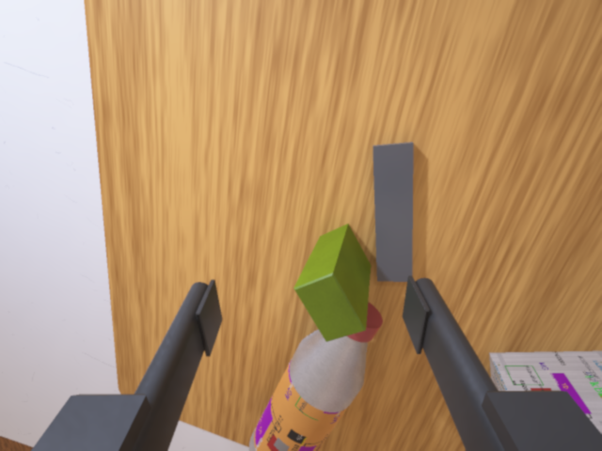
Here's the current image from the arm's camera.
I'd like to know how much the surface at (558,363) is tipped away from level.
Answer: approx. 90 degrees
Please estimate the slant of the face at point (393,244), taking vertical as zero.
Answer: approx. 90 degrees
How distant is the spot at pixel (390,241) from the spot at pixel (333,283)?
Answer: approx. 7.4cm
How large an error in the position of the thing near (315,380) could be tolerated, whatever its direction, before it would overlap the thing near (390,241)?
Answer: approx. 1.6cm
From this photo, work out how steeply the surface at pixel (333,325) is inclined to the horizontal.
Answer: approx. 0 degrees
